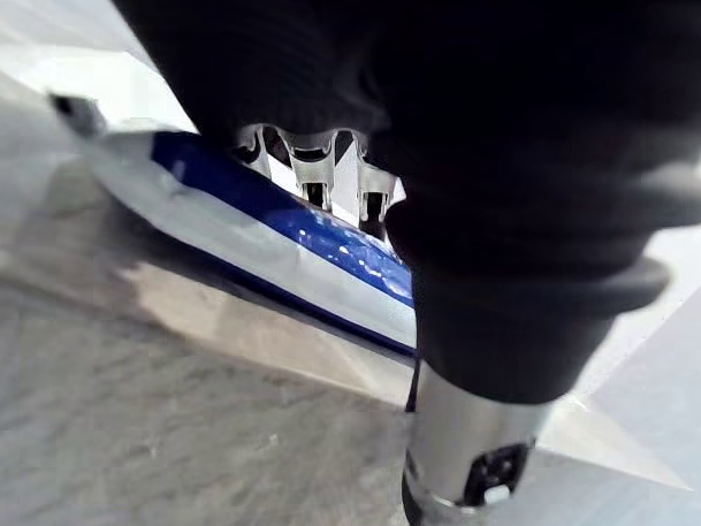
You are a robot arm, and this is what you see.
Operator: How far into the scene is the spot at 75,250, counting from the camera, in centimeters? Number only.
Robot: 8.2
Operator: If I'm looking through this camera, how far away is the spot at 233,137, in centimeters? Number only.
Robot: 8.9
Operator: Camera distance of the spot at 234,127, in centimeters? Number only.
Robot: 8.3
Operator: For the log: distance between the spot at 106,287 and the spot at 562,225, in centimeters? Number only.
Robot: 9.2
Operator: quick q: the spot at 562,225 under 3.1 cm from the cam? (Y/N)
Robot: N
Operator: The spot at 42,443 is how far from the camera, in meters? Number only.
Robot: 0.080
